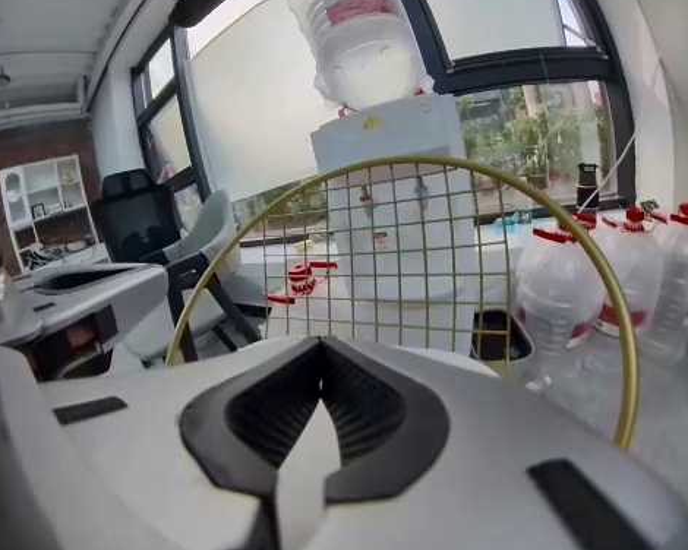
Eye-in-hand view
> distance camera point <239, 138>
About 118.8 cm.
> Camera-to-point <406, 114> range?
About 32.6 cm.
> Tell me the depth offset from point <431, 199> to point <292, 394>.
About -28.9 cm.
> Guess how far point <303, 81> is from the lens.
About 89.4 cm.
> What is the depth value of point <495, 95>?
About 73.2 cm.
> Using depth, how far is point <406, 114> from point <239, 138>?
About 134.1 cm.
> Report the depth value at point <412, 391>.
About 6.9 cm.
